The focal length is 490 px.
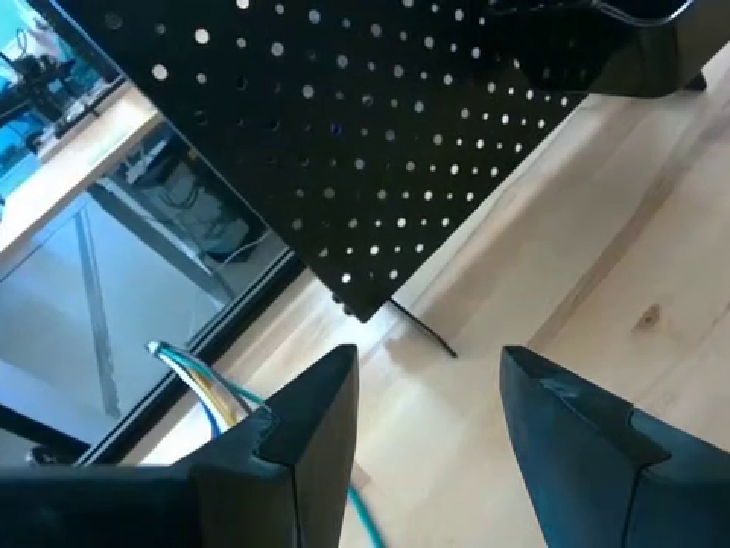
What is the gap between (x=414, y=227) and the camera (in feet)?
1.07

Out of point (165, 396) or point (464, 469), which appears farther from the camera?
point (165, 396)

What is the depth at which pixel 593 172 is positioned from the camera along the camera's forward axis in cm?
33.9

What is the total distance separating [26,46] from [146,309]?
139.1cm

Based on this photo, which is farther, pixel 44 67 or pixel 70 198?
pixel 44 67

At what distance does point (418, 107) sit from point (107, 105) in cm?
223.2

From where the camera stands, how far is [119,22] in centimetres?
21.0

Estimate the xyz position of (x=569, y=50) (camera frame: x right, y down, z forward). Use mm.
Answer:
(104, -113, 245)

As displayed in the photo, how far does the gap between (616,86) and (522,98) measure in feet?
0.31

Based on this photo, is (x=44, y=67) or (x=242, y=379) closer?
(x=242, y=379)

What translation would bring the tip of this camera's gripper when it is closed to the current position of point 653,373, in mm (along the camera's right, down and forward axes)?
(127, 29, 125)

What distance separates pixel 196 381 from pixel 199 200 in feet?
6.58

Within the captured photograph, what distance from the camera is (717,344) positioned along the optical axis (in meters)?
0.23

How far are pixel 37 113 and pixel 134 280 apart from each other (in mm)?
946

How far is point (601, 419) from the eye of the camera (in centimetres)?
6.9

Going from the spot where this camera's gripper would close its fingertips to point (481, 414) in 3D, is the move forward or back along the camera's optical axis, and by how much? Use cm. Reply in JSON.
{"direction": "forward", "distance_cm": 16.2}

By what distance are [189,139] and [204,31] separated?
1.92 inches

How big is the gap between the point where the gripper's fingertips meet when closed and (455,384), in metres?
0.19

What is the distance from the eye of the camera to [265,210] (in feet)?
0.89

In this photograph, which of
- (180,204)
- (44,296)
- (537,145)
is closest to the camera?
(537,145)

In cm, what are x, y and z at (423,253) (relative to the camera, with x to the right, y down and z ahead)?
(4.0, -1.4, 33.7)

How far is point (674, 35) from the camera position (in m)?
0.21

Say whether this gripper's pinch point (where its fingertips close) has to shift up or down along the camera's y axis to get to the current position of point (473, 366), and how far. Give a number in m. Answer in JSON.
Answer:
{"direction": "down", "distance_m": 0.035}

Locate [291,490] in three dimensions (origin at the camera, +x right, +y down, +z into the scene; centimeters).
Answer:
(-0.9, 2.5, 5.7)

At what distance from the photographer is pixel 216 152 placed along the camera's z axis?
0.814 ft

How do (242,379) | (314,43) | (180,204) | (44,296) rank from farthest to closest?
(44,296), (180,204), (242,379), (314,43)

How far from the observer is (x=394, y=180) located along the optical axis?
0.30 meters
